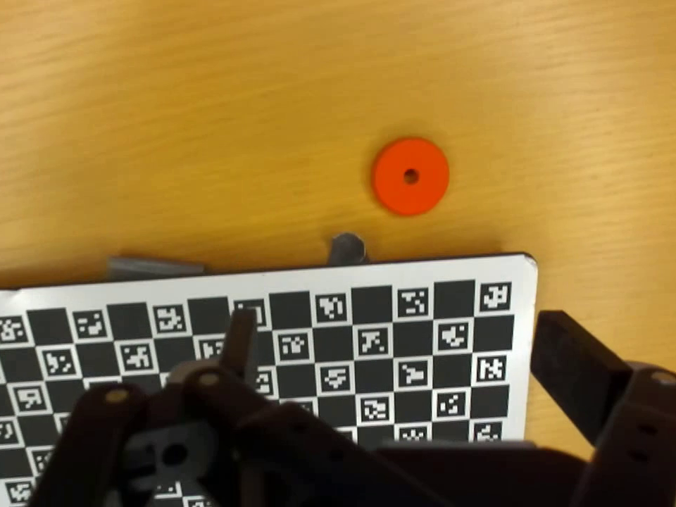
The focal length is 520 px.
(1) Check whether the loose orange disc measures more than 2 cm from side to side.
Solution: yes
(2) distance from the loose orange disc at (410,177) to the table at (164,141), in cm?
Solution: They're about 12.2 cm apart.
